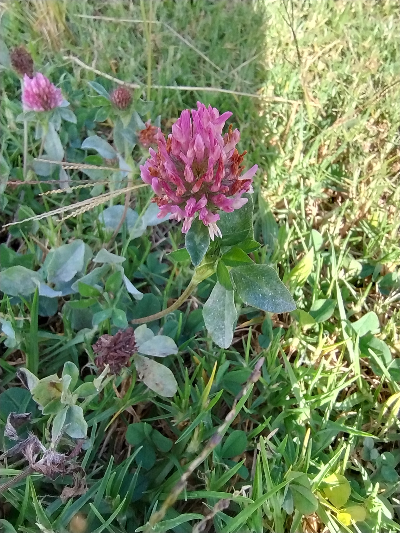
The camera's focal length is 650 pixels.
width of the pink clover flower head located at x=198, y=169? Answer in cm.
3.1 cm
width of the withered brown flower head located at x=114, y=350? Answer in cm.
1.5 cm
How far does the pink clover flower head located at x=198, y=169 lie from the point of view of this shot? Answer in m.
0.173 m
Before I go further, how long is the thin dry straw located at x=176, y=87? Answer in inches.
4.7 in
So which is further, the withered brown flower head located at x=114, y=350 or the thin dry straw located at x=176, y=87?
the thin dry straw
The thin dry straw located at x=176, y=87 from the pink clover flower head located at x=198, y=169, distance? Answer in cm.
13.3 cm
